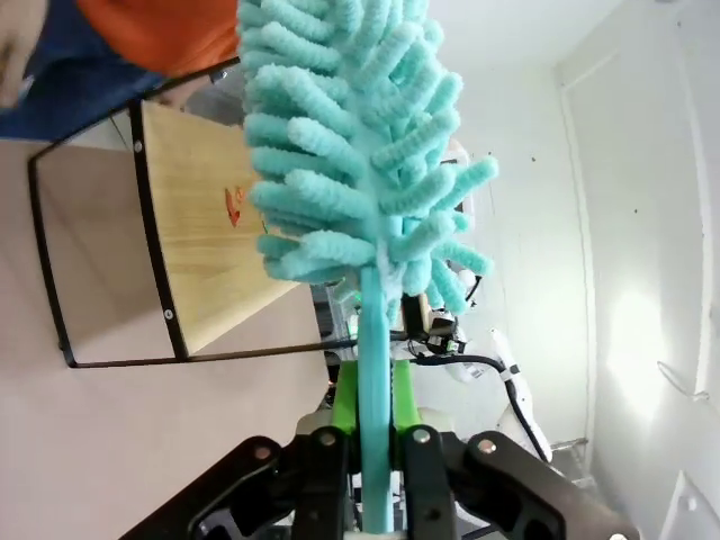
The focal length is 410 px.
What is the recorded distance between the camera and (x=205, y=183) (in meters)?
0.34

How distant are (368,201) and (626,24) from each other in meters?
2.85

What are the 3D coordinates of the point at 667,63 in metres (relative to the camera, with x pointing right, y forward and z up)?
(1.679, 1.549, 1.162)

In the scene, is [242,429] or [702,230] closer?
[242,429]

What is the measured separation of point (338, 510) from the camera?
7.7 centimetres

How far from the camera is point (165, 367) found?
1.571 feet

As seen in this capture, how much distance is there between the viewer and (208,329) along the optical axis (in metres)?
0.33

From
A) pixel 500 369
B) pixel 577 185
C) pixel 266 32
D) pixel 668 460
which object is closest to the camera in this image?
pixel 266 32

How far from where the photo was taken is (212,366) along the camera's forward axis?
58.8 cm

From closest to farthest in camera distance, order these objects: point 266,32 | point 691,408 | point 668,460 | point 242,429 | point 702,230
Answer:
point 266,32 → point 242,429 → point 702,230 → point 691,408 → point 668,460

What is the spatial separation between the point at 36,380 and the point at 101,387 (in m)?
0.09

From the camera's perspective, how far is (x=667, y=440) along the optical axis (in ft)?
6.86

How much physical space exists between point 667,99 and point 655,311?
1.41 meters

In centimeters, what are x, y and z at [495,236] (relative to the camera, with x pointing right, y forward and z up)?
(124.8, 362.2, 36.3)

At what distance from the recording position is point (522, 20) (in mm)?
2357

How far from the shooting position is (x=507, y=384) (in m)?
1.03

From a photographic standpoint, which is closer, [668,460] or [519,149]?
[668,460]

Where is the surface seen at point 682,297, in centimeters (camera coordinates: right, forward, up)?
(194.0, 191.8, -12.9)

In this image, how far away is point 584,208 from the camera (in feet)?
11.09

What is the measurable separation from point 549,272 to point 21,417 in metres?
3.94

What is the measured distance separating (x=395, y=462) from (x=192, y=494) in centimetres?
5.8

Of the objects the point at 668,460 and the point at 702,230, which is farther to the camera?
the point at 668,460

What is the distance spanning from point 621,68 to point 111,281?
295.8 cm
